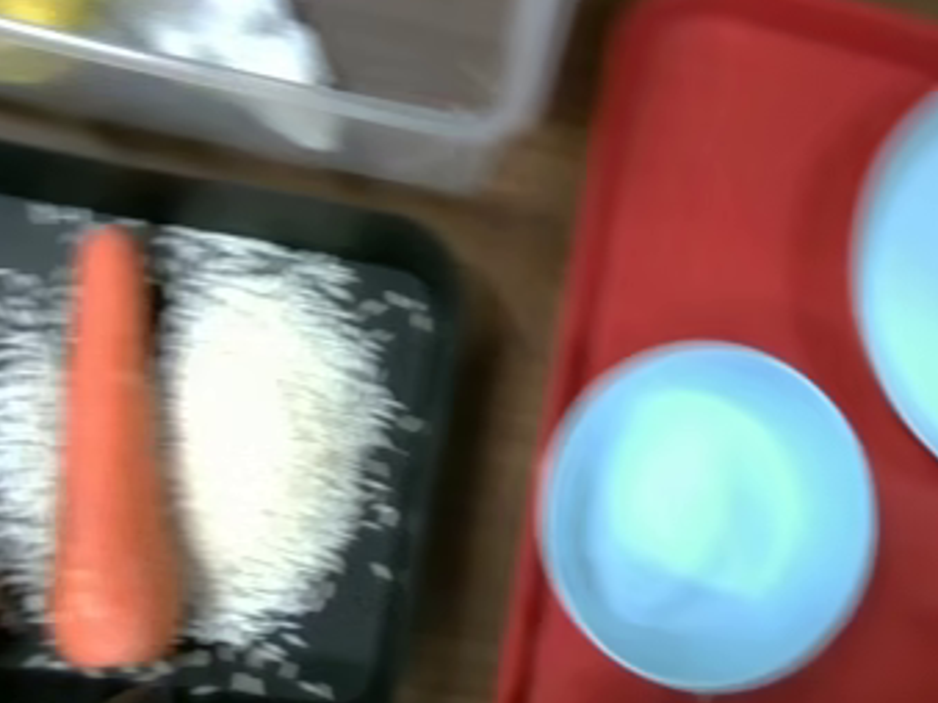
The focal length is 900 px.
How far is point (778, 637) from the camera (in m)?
0.320
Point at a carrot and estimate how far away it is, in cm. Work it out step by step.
Position in the image: (117, 582)
Opposite edges: (114, 228), (114, 665)
Span in the image = 665 - 228 = 437 px
Physical span ≈ 14.8 cm
Distance from the camera = focal length · physical span / span in the image = 900 · 14.8 / 437 = 30.5 cm
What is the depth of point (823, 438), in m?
0.337
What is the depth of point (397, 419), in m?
0.341
